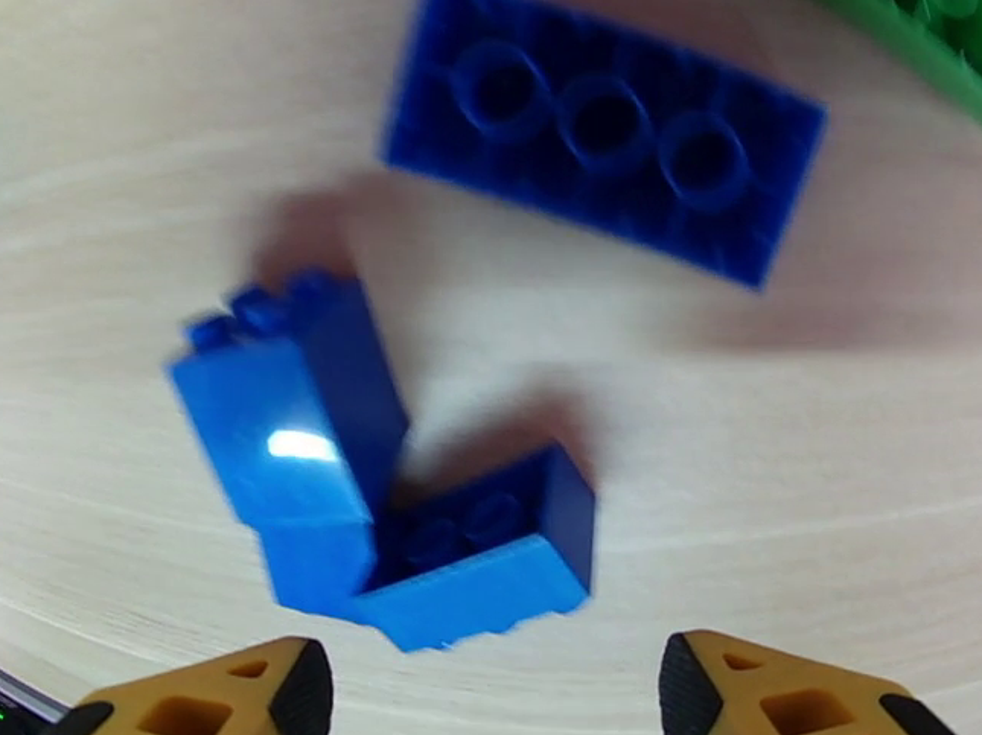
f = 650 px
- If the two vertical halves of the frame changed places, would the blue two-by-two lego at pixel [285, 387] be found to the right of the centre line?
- yes
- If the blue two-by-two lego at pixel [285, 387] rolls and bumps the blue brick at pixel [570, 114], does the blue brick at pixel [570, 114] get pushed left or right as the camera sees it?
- right
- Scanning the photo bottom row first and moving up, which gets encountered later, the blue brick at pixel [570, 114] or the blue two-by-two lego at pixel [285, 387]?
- the blue brick
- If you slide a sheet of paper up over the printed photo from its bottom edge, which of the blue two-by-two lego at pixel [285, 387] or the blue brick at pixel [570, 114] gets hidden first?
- the blue two-by-two lego
